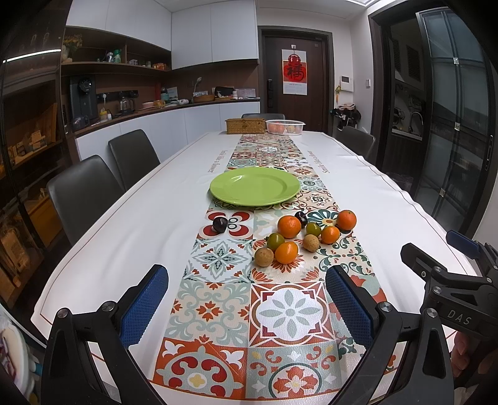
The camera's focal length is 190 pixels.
1. open gripper how much for the tan fruit at pixel (263, 256)?
Approx. 2.7 cm
2. what is distance of the patterned runner to the camera
Approx. 17.8 cm
3. Which is more close to camera, the tan fruit at pixel (263, 256) or the green plate?
The tan fruit
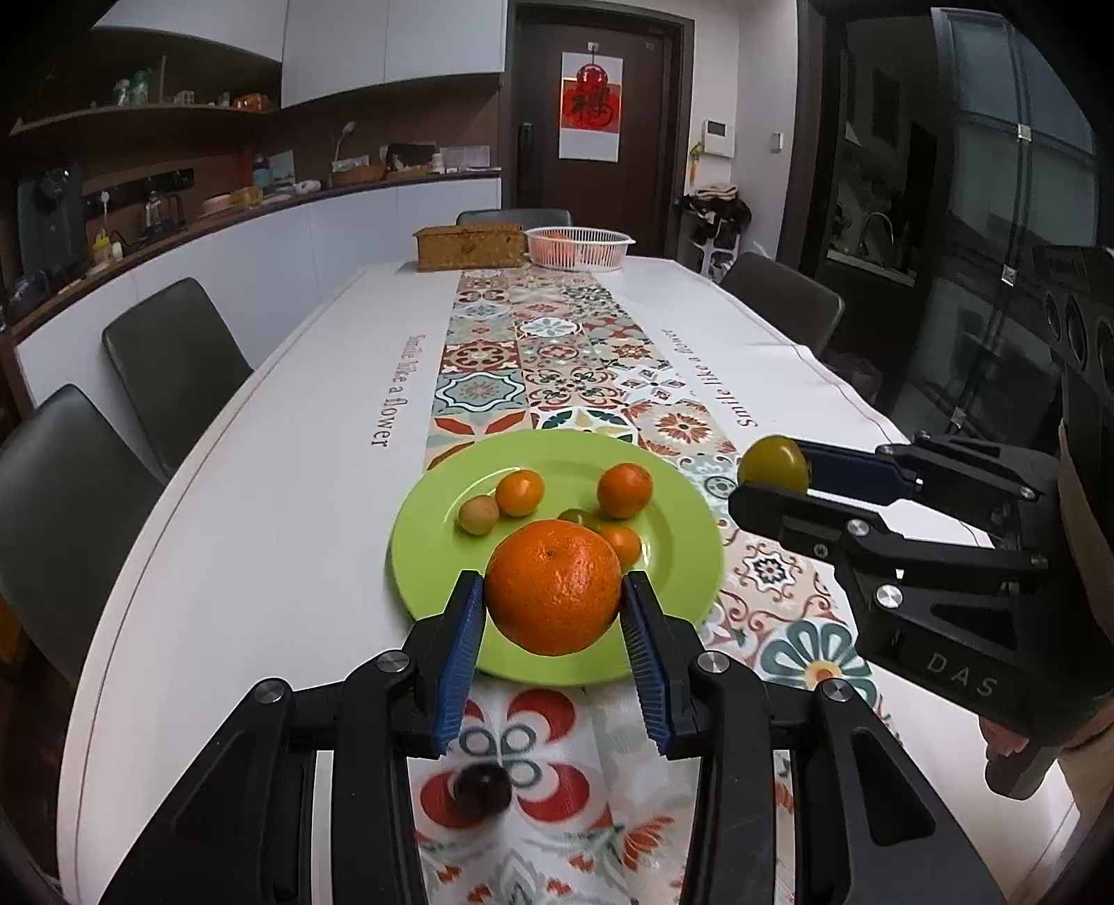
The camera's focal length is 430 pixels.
4. open gripper how much for the large round orange at pixel (555, 576)?
Approx. 3.7 cm
5. what is distance of the patterned floral runner to the camera
Approx. 54.4 cm
6. Which is more close to camera, the woven brown box or the round lime-green plate?
The round lime-green plate
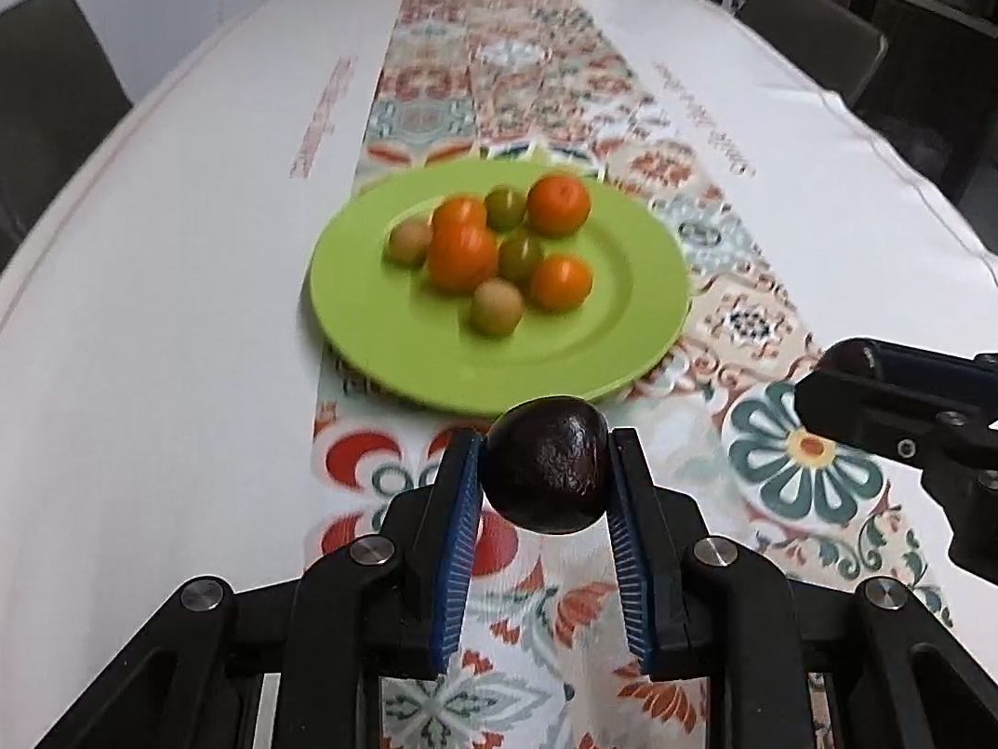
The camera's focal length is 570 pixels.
7. open gripper how much for the dark round fruit at pixel (546, 462)?
Approx. 2.6 cm
8. what is distance of the green plate to the camera
Approx. 29.4 cm
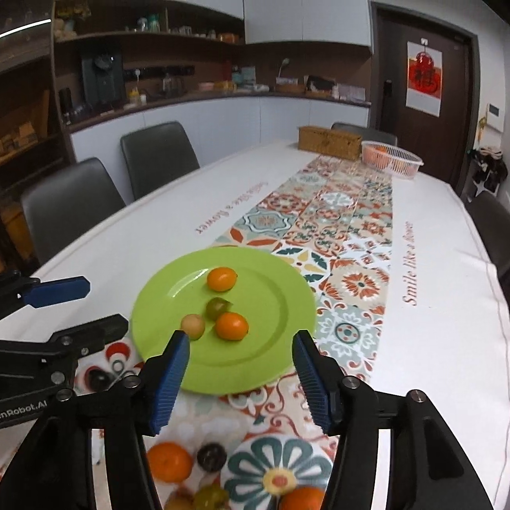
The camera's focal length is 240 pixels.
9. open gripper how much for the round orange at pixel (221, 278)?
Approx. 3.8 cm
10. what is distance of the round orange at pixel (221, 278) to the camera
Approx. 30.1 cm
